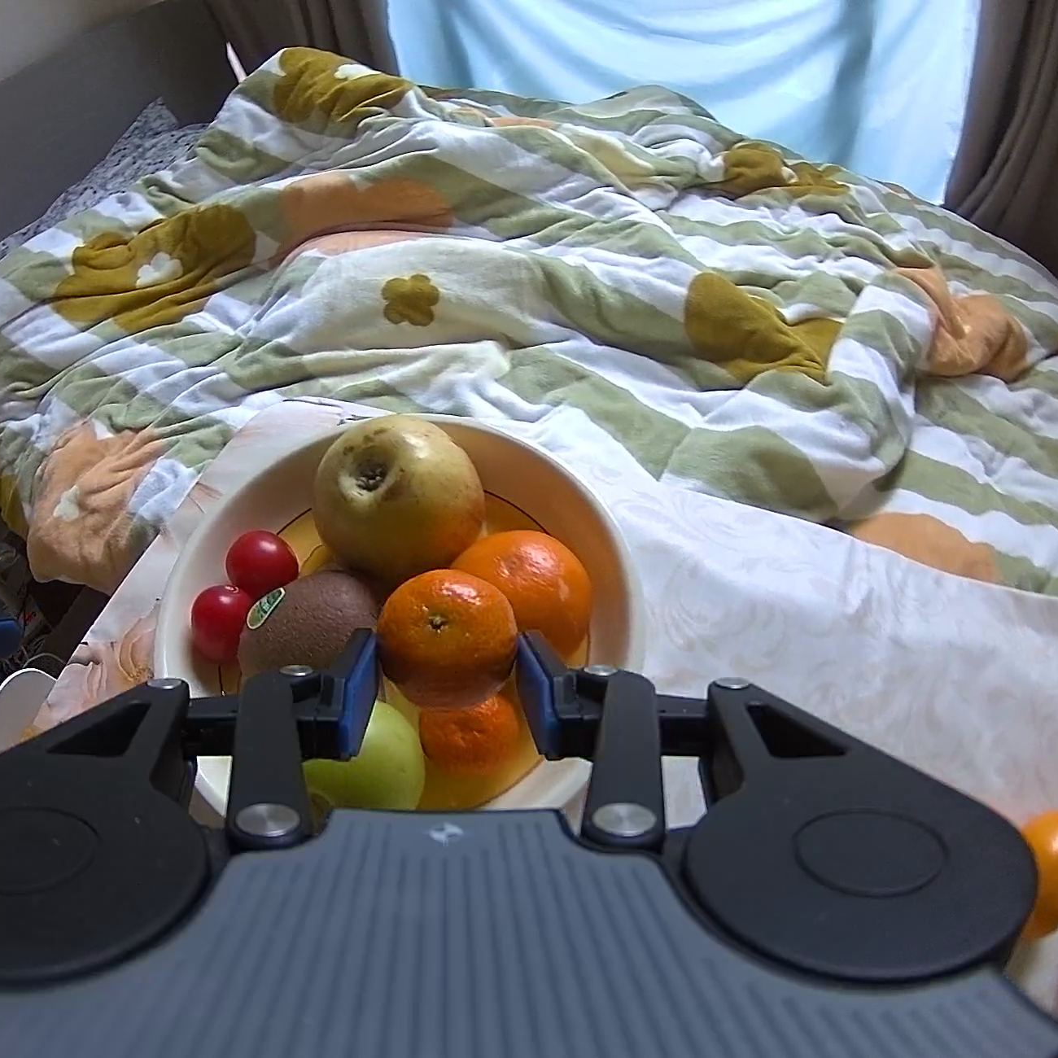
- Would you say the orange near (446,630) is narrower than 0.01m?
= nope
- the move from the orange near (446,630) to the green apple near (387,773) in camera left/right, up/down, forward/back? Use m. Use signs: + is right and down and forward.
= (-0.018, +0.059, +0.052)
